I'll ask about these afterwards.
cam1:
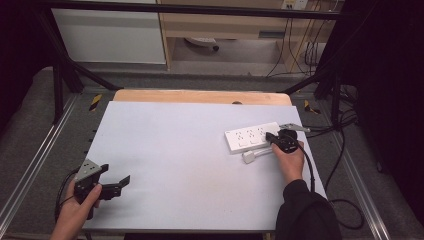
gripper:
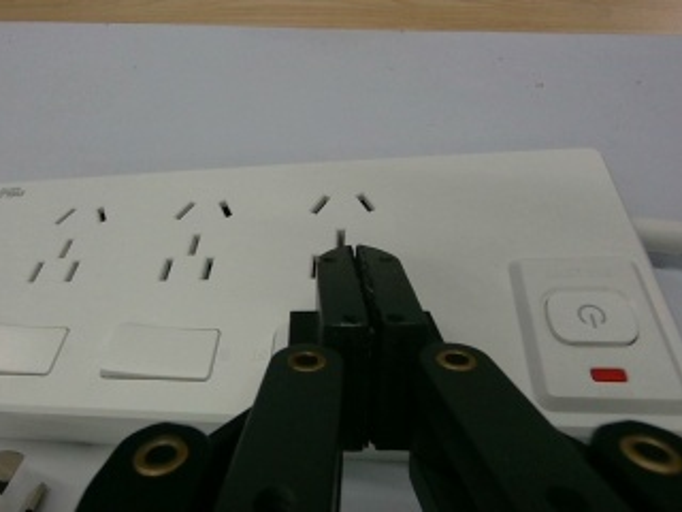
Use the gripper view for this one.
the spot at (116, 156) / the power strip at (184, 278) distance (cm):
11
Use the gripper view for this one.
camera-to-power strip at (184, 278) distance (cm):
13
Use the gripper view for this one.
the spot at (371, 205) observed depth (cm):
14
